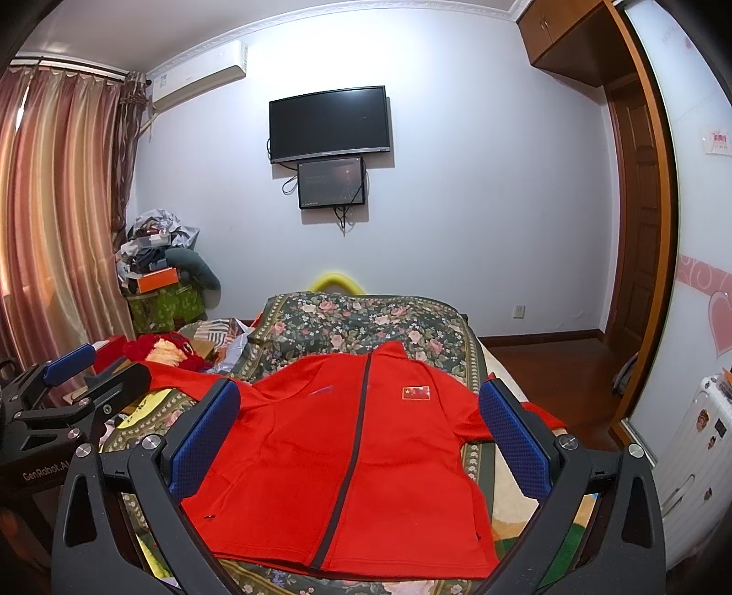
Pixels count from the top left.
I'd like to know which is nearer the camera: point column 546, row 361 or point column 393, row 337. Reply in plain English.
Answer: Point column 393, row 337 sits closer.
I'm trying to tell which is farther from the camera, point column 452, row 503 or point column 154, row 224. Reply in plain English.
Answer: It's point column 154, row 224.
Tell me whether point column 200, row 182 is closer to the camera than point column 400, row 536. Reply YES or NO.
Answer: NO
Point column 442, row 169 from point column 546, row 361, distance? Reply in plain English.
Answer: About 1.40 m apart.
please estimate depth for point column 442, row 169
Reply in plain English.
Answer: About 1.50 m.
